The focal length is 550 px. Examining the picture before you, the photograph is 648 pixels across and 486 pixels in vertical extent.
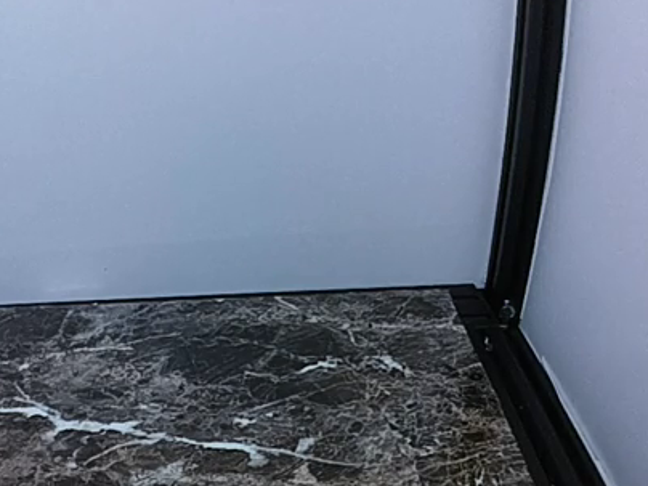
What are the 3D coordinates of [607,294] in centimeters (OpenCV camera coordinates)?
(19.2, 3.2, 33.9)

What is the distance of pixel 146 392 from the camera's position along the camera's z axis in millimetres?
341

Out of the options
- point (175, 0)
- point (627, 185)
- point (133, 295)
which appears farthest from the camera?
point (133, 295)

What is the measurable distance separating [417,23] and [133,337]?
12.71 inches

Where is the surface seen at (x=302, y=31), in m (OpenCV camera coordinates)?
(-0.017, -0.160, 0.396)

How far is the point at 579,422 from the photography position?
36.0 cm

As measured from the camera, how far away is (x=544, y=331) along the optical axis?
43.5cm

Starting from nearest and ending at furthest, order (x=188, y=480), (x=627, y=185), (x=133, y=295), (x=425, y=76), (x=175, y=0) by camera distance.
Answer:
1. (x=188, y=480)
2. (x=627, y=185)
3. (x=175, y=0)
4. (x=425, y=76)
5. (x=133, y=295)

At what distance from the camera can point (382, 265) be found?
1.600 ft

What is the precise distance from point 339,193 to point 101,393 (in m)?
0.244

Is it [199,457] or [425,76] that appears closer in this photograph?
[199,457]

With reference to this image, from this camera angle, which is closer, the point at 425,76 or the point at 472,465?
the point at 472,465

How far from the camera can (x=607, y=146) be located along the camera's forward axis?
33.6 centimetres

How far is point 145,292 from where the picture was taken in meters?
0.479

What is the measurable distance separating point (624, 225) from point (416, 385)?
0.567 feet

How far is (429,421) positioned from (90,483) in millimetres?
203

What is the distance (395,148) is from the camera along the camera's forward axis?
1.451 ft

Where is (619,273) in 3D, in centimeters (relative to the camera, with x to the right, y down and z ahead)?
(19.2, 1.7, 32.1)

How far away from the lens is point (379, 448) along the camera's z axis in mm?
298

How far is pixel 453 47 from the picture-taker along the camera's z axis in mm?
409

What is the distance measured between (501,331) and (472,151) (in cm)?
15.3

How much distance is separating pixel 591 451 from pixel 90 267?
438 mm

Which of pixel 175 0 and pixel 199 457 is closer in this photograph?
pixel 199 457
